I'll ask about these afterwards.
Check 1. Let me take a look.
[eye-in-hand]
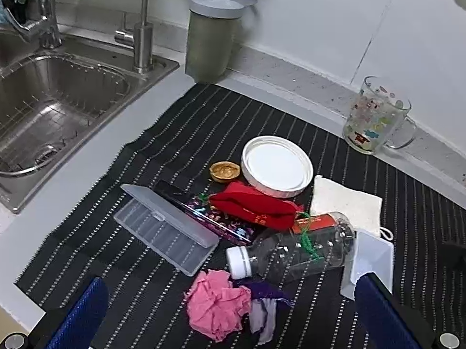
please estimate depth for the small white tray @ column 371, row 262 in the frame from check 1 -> 335 millimetres
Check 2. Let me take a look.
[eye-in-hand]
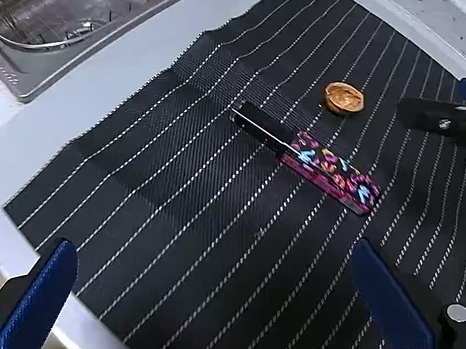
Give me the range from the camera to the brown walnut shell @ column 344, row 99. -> 270 millimetres
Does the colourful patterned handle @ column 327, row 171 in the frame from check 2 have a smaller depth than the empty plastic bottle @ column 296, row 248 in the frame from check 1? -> Yes
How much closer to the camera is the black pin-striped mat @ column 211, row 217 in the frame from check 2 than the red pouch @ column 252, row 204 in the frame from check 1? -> 63 millimetres
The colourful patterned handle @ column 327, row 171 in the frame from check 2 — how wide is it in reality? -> 26 millimetres
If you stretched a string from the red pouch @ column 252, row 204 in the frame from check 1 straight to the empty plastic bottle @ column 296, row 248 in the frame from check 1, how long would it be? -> 60 millimetres
